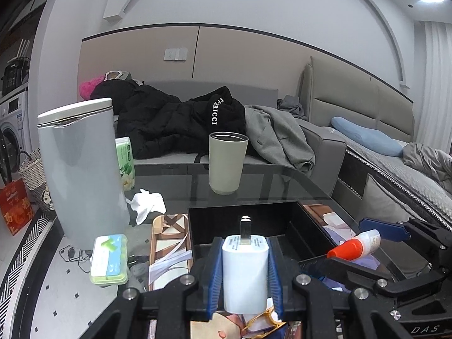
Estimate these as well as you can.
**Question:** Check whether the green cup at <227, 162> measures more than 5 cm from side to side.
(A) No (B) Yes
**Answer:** B

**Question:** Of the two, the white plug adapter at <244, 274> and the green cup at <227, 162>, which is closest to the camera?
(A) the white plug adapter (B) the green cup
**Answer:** A

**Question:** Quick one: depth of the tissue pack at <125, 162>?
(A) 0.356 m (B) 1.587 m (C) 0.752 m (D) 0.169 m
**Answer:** A

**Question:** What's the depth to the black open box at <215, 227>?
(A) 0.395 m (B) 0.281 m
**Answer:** B

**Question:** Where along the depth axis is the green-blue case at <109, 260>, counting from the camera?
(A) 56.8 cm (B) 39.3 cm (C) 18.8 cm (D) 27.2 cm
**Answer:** C

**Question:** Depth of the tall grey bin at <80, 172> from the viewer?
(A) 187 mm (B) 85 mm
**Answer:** A

